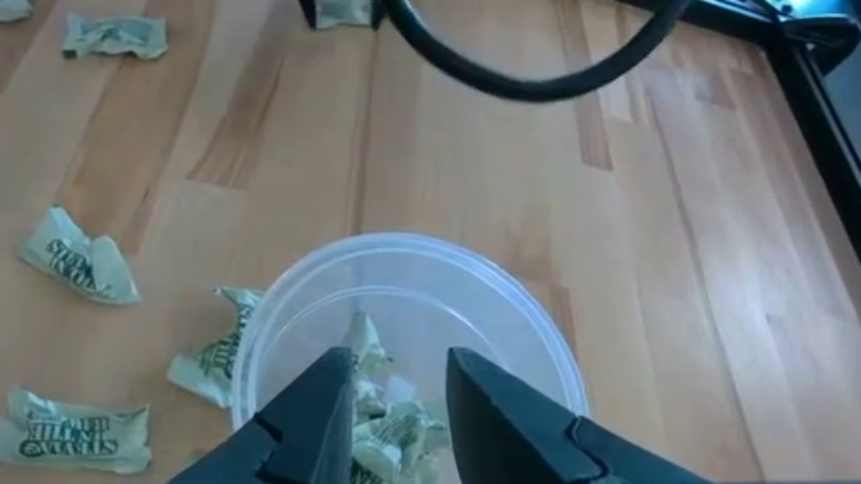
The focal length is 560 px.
(1) Would a block dropped immediately to the image-right of the translucent cup crowd the space between the translucent cup and the green-and-white packet at pixel <82, 260>?
Solution: no
(2) Scanning the picture left to right like English text, which would you reach first, the translucent cup or the green-and-white packet at pixel <82, 260>?
Solution: the green-and-white packet
